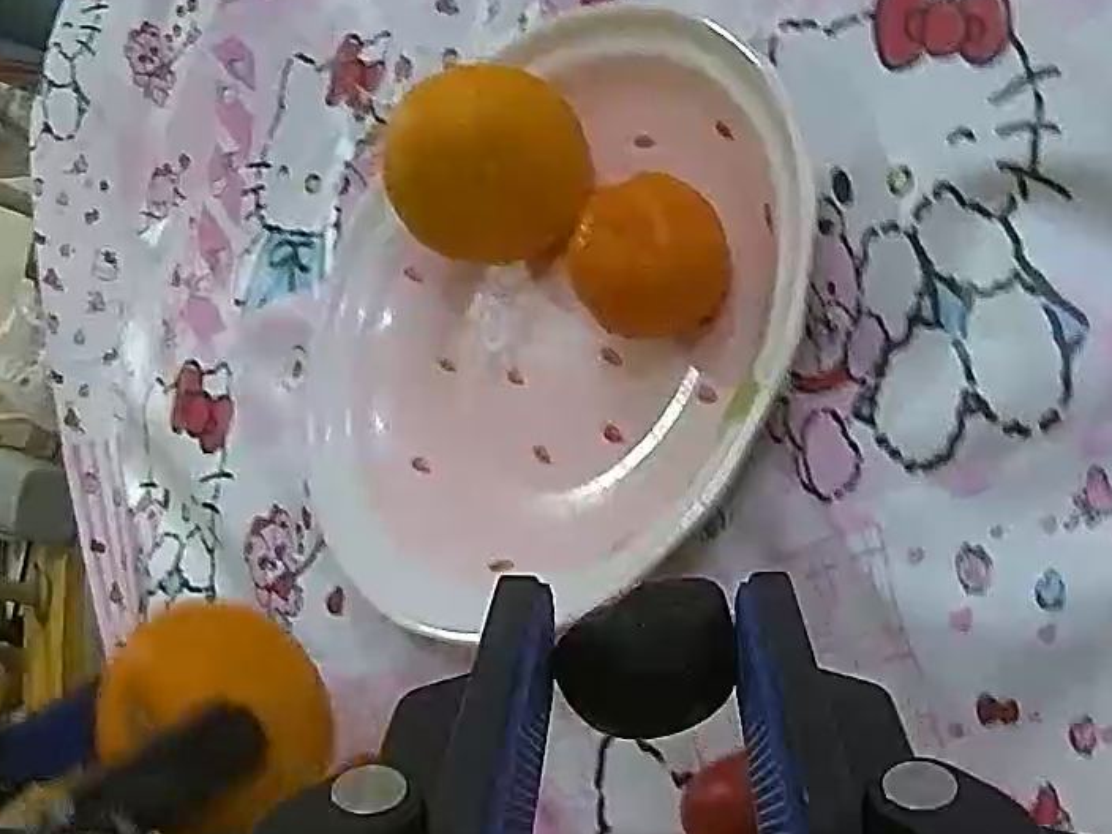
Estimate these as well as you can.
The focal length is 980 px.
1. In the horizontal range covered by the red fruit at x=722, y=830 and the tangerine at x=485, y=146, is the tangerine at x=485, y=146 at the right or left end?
left
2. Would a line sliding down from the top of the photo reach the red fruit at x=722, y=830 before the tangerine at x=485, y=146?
no
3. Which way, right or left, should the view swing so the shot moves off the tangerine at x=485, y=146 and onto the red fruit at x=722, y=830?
right
